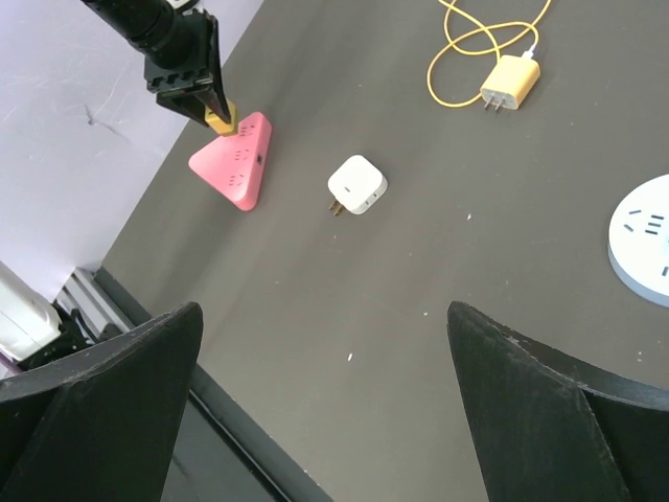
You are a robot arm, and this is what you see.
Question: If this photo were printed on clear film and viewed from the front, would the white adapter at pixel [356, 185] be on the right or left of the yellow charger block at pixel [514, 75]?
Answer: Left

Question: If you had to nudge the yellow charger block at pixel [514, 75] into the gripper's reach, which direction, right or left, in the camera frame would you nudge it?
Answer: Left

